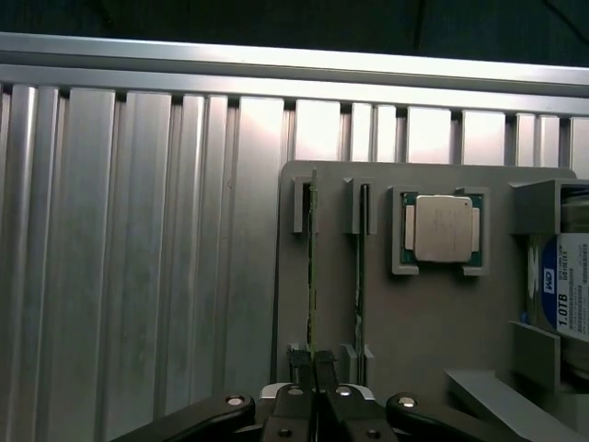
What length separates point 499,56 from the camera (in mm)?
1146

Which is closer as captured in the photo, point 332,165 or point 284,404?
point 284,404

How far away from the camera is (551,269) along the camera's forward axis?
22.0cm

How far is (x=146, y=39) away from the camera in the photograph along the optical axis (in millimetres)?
1098

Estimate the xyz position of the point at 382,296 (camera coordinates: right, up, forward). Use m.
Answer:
(0.060, -0.048, 0.244)

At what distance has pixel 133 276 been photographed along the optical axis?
0.815 ft

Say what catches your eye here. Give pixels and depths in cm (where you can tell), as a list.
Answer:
- ram (314,249)
- hard drive (563,289): 21.0 cm
- processor chip (443,228): 23.3 cm
- grey holder (423,323): 24.5 cm
- ribbed metal table (138,258): 24.9 cm

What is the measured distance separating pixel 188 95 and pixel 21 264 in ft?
0.539

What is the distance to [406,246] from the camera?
0.769 ft

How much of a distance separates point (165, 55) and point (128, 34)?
3.442 ft

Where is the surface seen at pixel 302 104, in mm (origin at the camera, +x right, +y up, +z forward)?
(6, 85, 256)

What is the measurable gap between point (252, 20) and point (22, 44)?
100.2 centimetres

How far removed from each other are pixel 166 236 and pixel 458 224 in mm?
196

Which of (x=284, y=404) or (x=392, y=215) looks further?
(x=392, y=215)

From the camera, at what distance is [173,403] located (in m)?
0.246

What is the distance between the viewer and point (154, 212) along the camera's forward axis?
25.1cm

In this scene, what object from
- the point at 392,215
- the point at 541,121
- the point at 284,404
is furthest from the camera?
the point at 541,121

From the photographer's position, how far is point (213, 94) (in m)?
0.256
